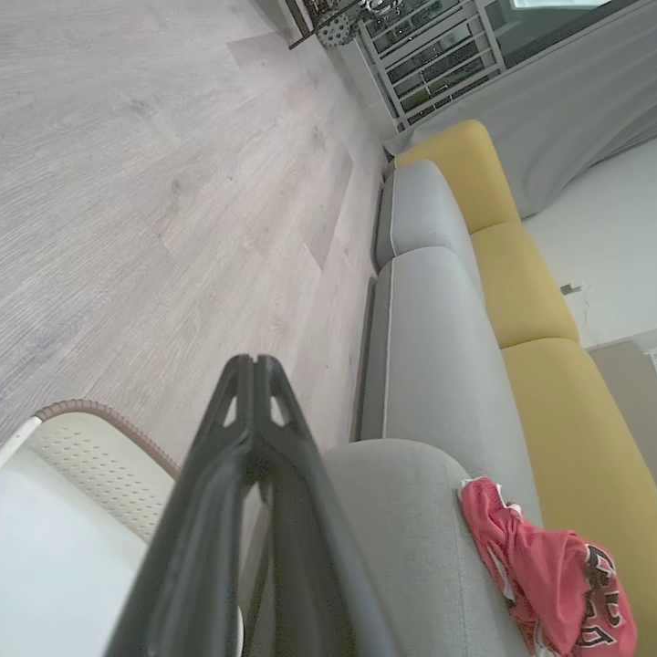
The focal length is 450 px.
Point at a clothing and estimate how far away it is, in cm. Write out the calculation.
Pixel: (554, 571)
Edges: (503, 592), (595, 544)
Span in the image = sqrt((595 - 503)**2 + (592 - 544)**2) = 104 px
Physical span ~ 13.0 cm
Depth = focal length * physical span / span in the image = 450 * 13.0 / 104 = 56.2 cm
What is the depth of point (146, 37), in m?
1.034
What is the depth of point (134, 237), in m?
0.767
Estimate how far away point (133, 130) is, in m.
0.868
